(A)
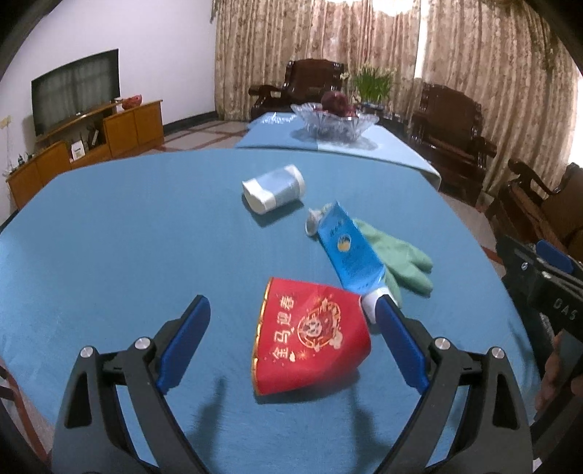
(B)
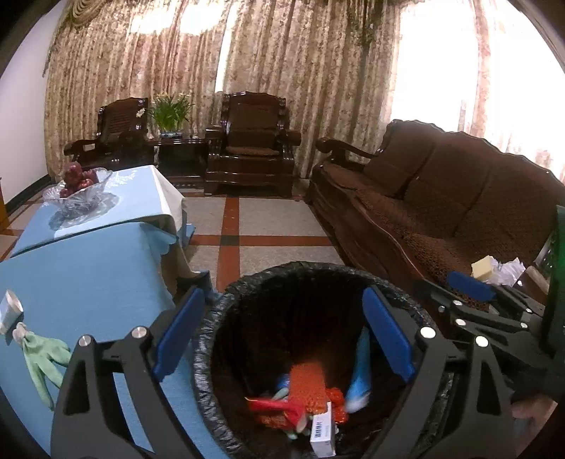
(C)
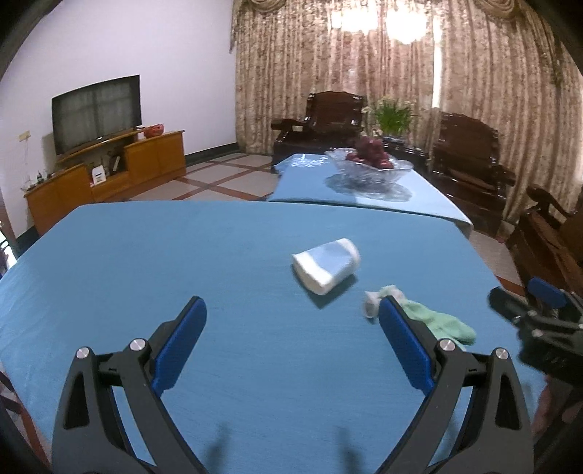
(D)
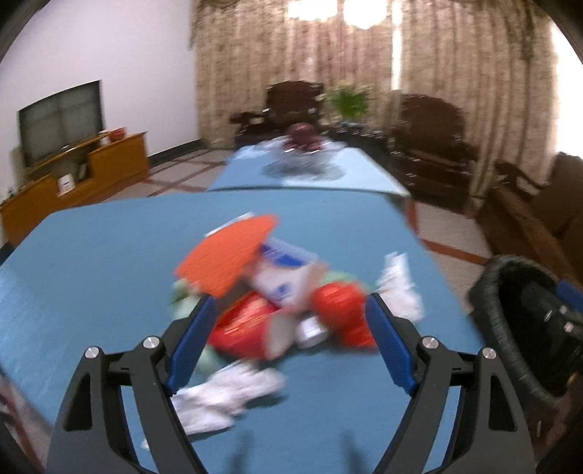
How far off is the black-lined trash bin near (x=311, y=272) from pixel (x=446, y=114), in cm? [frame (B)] 185.4 cm.
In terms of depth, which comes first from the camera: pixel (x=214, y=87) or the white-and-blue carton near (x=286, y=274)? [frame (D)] The white-and-blue carton near (x=286, y=274).
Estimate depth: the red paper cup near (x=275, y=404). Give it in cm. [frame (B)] 23.8 cm.
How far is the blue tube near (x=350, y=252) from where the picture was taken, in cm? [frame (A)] 22.1 cm.
